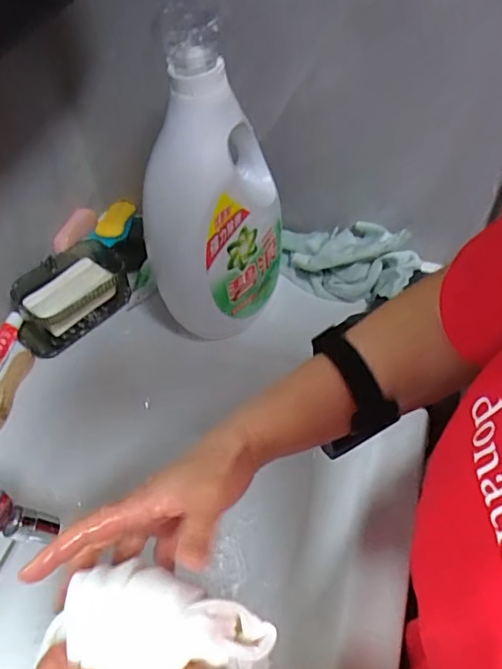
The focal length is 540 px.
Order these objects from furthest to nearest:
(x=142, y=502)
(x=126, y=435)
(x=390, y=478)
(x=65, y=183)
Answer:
(x=65, y=183), (x=126, y=435), (x=390, y=478), (x=142, y=502)

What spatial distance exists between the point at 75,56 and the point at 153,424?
0.423m

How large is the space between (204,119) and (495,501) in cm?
38.9

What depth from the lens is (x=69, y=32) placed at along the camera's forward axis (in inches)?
20.42

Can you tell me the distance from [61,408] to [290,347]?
11.34 inches

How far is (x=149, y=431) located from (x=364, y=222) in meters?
0.388

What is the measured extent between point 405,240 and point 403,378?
1.180 feet

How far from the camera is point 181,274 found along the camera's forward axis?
614mm

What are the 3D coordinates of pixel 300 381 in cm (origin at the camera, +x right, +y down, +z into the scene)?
(3.6, 3.4, 39.4)

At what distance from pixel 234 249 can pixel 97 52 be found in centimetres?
26.8

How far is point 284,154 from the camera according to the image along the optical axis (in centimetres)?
69.6

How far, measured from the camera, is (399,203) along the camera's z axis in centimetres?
66.2

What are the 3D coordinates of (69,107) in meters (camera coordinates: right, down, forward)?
(-0.228, -0.284, 0.672)

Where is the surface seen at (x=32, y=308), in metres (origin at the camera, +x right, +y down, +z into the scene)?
(-0.269, -0.032, 0.654)

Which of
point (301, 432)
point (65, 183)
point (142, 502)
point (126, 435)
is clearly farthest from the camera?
point (65, 183)

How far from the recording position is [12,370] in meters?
0.636

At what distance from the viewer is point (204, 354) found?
66.8 cm

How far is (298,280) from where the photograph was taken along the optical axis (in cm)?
70.5

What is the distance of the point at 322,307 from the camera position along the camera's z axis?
690 mm

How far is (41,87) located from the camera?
1.988 ft

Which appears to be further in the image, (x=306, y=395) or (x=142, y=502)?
(x=306, y=395)

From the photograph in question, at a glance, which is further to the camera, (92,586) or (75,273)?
(75,273)

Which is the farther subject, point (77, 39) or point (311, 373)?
point (77, 39)
